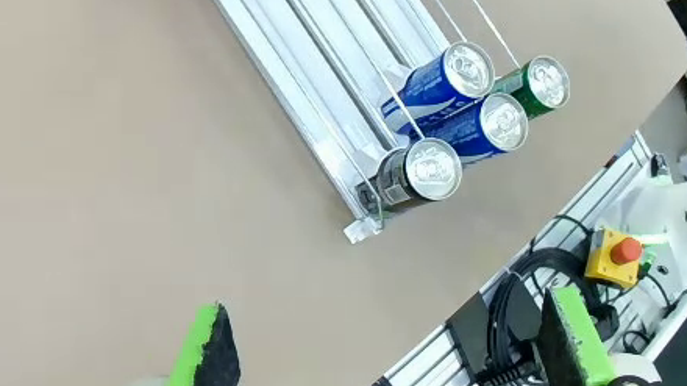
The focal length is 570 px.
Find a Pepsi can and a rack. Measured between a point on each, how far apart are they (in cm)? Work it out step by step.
Pepsi can: at (450, 83), depth ≈ 46.9 cm
Rack: at (333, 22), depth ≈ 59.5 cm
Difference in the image plane ≈ 13.0 cm
Depth difference = 59.5 - 46.9 = 12.6 cm
Distance = √(difference in the image plane² + depth difference²) = √(13.0² + 12.6²) = 18.1 cm
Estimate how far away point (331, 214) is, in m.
0.554
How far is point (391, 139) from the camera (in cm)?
58.7
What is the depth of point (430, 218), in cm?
59.4
